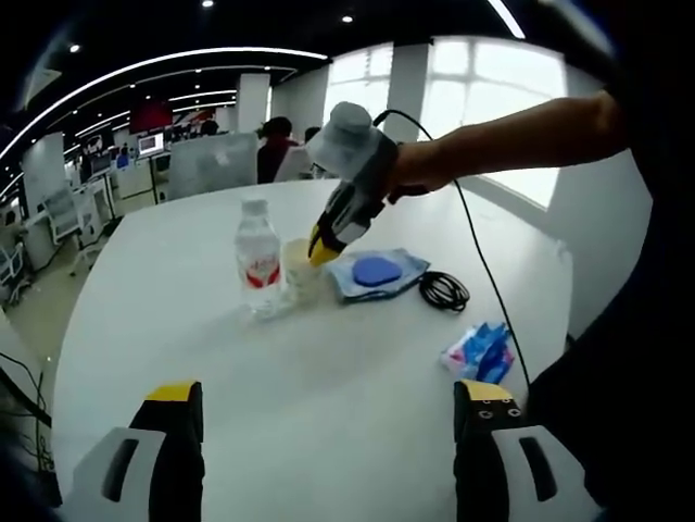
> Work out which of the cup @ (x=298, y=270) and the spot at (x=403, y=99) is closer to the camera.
The nearer one is the cup @ (x=298, y=270).
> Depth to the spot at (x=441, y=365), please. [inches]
Somewhere near 11.3 in.
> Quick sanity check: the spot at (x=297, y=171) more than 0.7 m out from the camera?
Yes
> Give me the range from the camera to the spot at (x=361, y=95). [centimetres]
320.6 cm or so.
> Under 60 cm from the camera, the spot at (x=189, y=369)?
Yes
